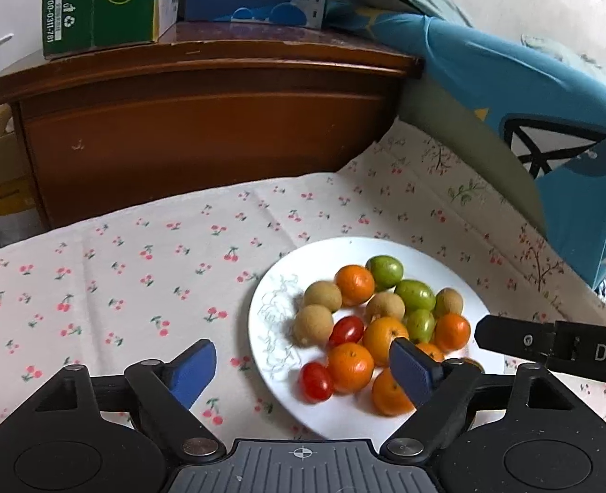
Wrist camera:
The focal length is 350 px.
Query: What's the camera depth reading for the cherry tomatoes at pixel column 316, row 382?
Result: Maybe 7.9 inches.
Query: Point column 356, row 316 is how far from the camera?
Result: Roughly 10.8 inches.
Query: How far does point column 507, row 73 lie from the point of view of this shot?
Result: Maybe 10.7 inches.
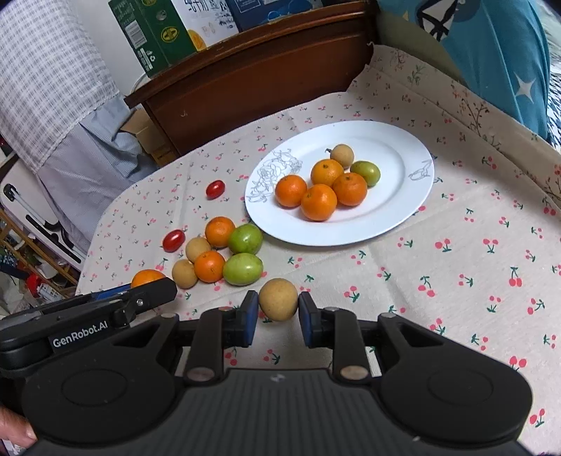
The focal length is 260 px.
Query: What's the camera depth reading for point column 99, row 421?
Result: Maybe 1.3 inches.
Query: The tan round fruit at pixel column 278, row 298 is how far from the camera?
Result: Roughly 5.5 inches.
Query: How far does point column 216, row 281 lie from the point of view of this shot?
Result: Maybe 9.4 inches.
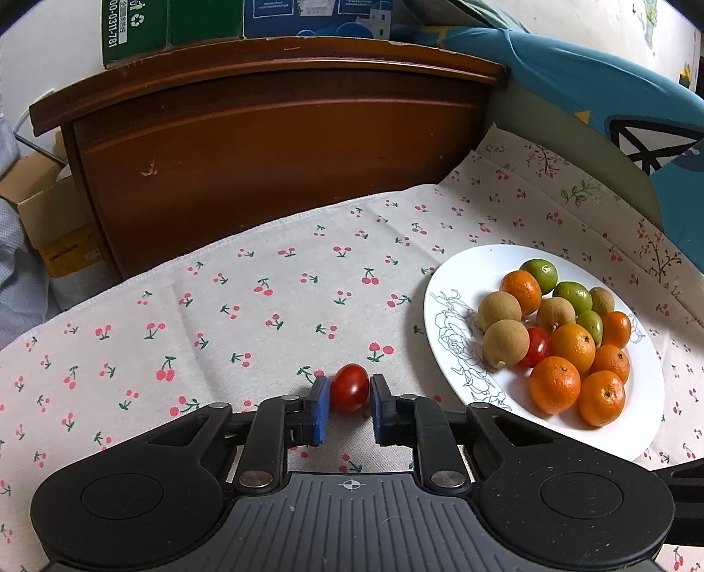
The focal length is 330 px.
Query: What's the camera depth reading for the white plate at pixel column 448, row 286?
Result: Maybe 8.8 inches.
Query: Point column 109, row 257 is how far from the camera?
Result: Roughly 10.1 inches.
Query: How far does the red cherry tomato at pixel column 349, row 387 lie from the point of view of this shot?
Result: Maybe 5.8 inches.
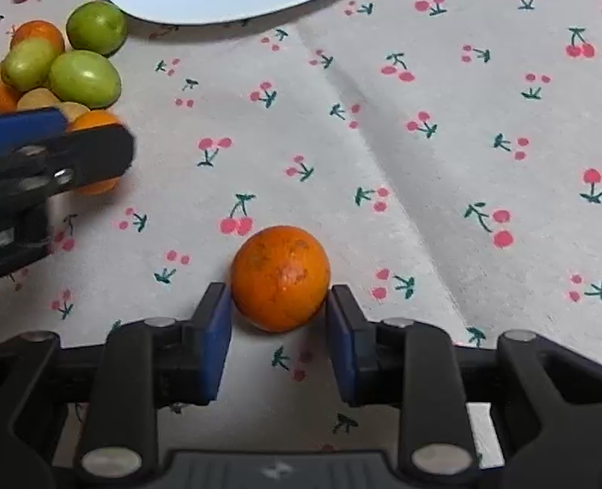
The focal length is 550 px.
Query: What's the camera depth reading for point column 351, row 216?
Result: Maybe 7.6 inches.
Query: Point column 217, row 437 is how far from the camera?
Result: Roughly 6.7 inches.
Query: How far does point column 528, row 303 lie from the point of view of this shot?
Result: Maybe 6.4 inches.
